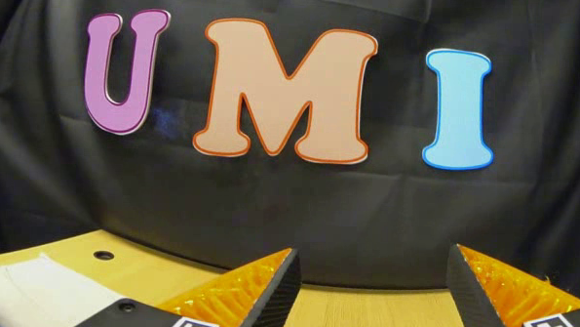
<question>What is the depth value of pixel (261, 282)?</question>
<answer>126 millimeters</answer>
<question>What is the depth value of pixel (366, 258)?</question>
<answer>613 millimeters</answer>
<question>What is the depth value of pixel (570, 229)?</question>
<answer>568 millimeters</answer>
